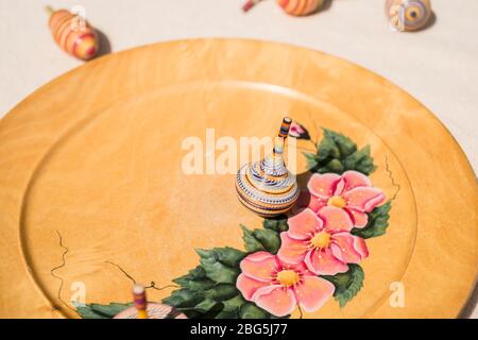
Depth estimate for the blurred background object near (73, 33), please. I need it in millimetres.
684
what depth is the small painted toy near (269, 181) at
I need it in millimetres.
562
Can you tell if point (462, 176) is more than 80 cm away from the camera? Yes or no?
no
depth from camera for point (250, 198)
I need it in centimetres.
56.6
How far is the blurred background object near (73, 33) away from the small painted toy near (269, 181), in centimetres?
22.1
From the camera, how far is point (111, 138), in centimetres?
62.2
